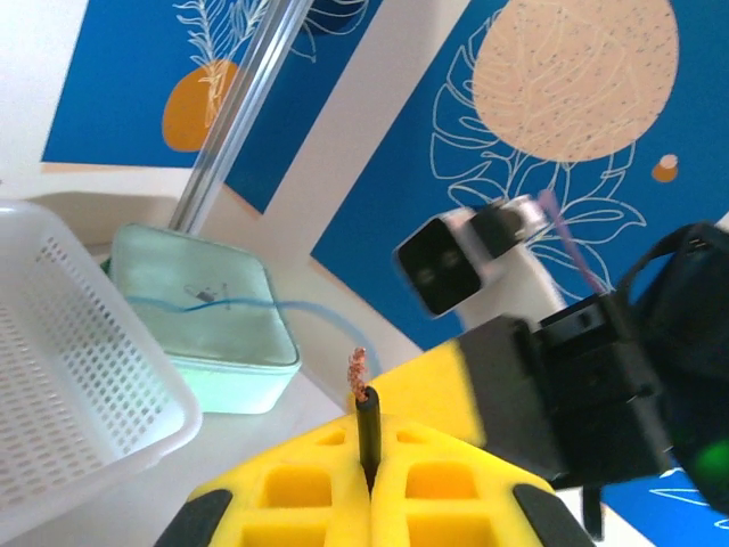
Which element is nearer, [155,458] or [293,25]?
[155,458]

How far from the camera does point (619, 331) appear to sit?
0.162 m

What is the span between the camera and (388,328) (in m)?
0.718

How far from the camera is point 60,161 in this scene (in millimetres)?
559

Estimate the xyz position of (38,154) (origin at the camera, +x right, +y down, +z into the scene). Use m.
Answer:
(-0.391, -0.141, 0.530)

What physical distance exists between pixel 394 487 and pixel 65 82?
60.5 centimetres

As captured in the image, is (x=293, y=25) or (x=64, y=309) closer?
(x=64, y=309)

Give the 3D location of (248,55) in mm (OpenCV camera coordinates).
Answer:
(-180, -337, 690)

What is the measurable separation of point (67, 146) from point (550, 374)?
0.616 metres

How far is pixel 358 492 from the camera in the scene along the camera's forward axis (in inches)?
2.48

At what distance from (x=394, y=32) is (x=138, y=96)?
0.363 m

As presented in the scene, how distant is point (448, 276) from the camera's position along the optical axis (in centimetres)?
21.5

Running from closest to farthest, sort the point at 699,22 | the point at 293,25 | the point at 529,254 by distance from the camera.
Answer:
the point at 529,254 → the point at 699,22 → the point at 293,25

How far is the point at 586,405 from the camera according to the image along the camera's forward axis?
15.7cm

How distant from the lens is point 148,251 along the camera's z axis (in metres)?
0.576

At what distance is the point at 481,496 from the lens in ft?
0.206

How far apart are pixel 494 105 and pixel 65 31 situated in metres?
0.511

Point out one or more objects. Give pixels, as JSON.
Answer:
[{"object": "black cable", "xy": [368, 424]}]
